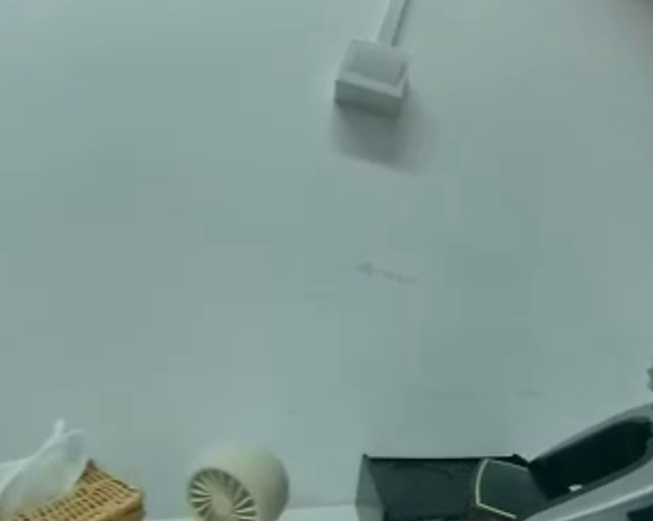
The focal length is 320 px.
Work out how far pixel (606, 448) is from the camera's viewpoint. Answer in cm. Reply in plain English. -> Its depth is about 13.2 centimetres.
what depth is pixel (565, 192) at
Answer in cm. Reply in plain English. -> Depth: 46.1 centimetres.
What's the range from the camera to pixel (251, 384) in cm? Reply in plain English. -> I'd say 40.4 centimetres.
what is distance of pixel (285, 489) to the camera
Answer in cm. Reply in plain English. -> 21.4 centimetres from the camera.
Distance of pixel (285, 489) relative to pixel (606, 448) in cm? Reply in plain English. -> Straight line: 23.8 centimetres.
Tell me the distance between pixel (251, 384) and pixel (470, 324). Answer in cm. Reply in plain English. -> ~30.6 centimetres
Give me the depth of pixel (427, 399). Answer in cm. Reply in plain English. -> I'd say 39.8 centimetres.
